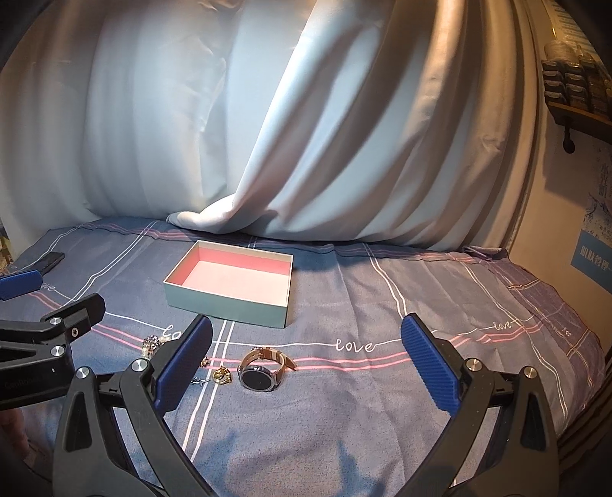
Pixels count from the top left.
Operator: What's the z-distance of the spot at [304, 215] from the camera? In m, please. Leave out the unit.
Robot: 0.506
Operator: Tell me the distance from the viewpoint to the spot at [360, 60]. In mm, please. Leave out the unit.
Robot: 296
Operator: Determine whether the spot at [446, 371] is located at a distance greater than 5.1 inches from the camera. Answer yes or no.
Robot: No.
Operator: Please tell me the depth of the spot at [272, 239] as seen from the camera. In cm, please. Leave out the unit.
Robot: 59.5
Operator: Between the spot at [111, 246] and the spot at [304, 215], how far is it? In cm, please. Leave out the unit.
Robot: 49.3
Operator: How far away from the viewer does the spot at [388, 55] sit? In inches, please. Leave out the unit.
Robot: 13.3
